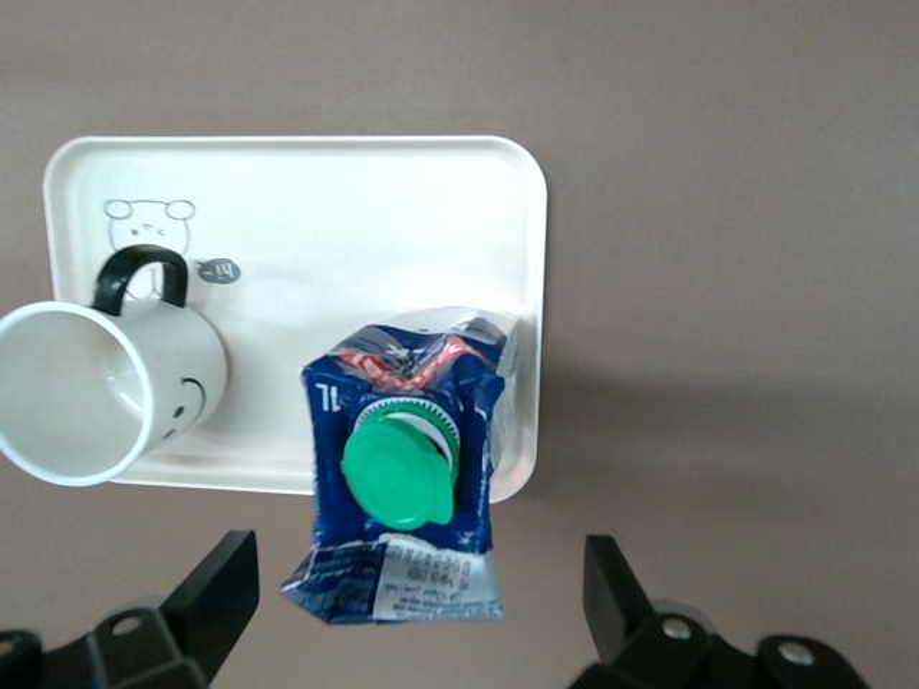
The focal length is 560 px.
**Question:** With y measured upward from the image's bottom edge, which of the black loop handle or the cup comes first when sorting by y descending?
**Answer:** the black loop handle

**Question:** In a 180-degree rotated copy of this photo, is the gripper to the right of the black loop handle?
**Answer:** no

